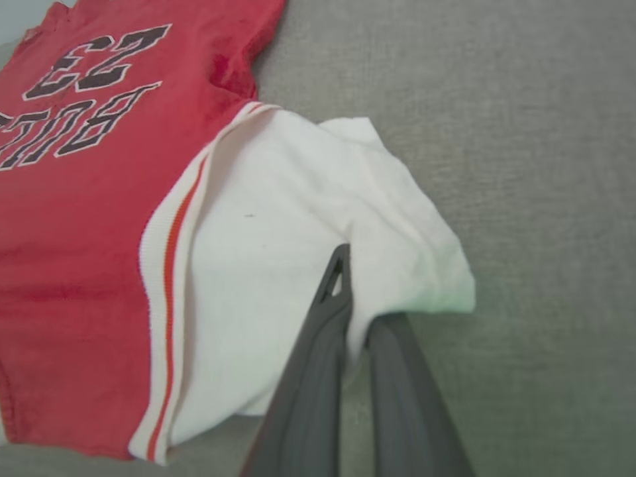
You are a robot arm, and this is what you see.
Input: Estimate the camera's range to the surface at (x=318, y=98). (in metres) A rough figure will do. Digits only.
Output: 0.18
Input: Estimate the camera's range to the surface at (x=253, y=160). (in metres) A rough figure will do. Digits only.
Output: 0.15
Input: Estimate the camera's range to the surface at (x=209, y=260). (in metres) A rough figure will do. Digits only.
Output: 0.14
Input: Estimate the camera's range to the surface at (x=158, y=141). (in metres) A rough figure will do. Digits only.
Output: 0.17
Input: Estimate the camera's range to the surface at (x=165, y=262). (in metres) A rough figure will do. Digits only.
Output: 0.14
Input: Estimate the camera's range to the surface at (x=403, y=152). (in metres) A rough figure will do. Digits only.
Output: 0.15
